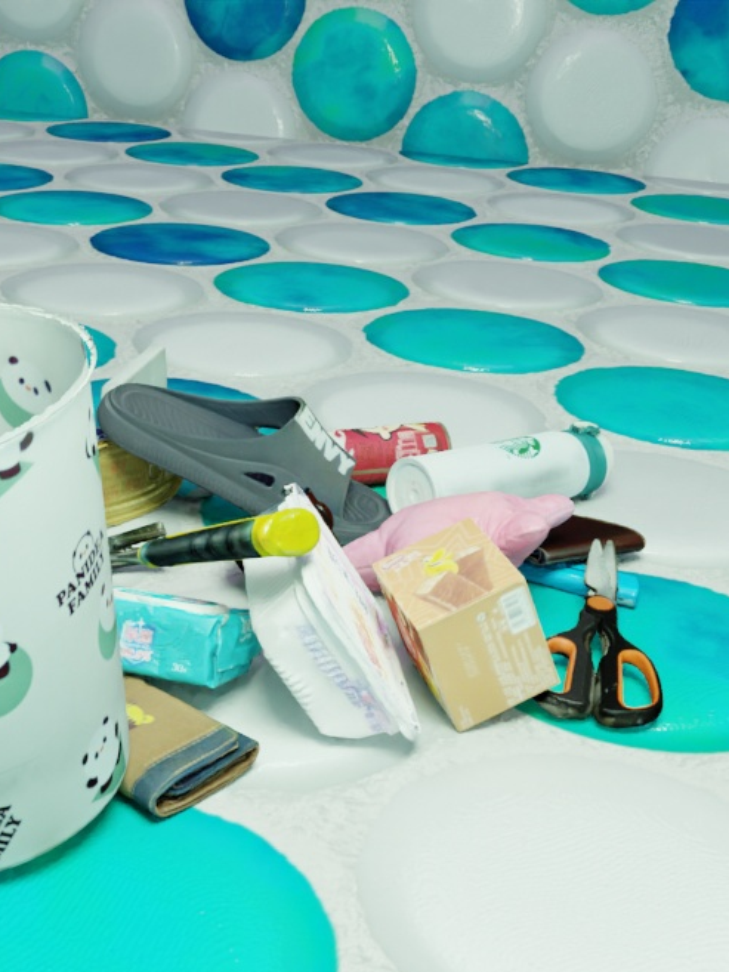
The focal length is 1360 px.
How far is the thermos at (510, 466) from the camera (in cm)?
119.0
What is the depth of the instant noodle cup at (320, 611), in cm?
89.8
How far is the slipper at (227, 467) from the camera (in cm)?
113.0
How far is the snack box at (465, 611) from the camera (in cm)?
90.7
